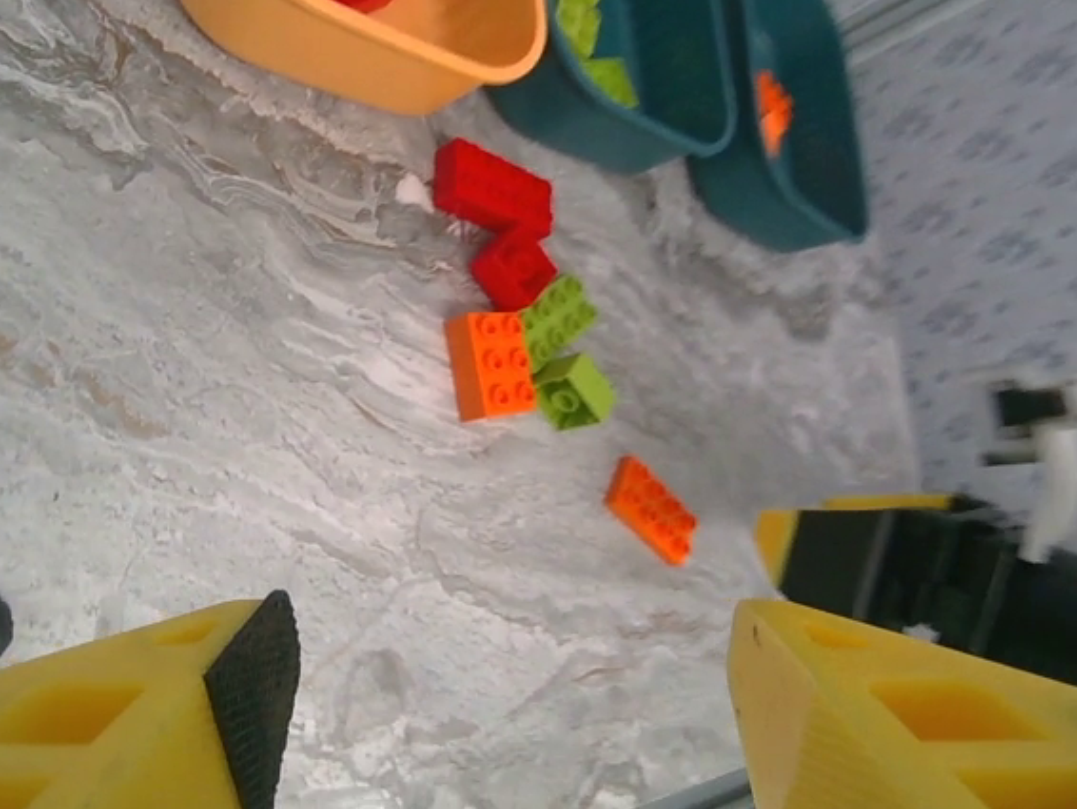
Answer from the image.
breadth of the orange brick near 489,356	3.5 centimeters
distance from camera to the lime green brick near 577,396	36.2 centimeters
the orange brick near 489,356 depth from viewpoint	33.6 centimeters
